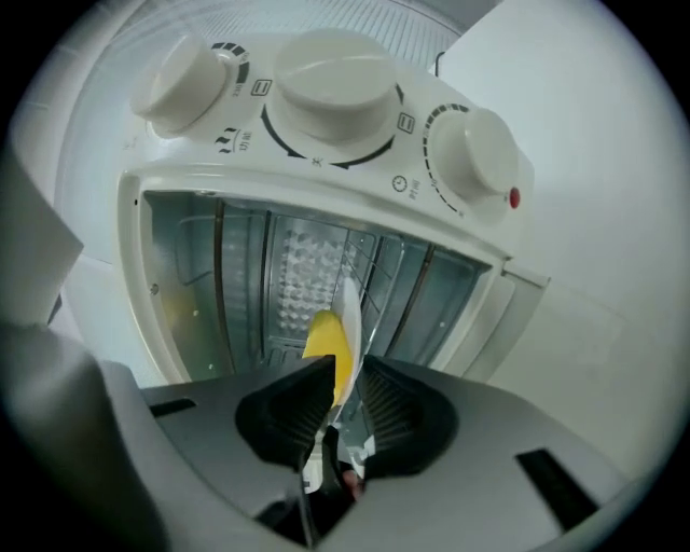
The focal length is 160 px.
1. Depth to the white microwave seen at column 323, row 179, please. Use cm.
approximately 5.2 cm
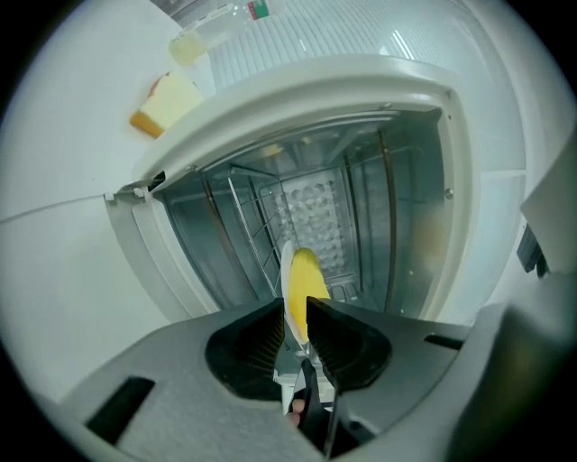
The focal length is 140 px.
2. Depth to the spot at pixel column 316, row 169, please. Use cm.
approximately 28.0 cm
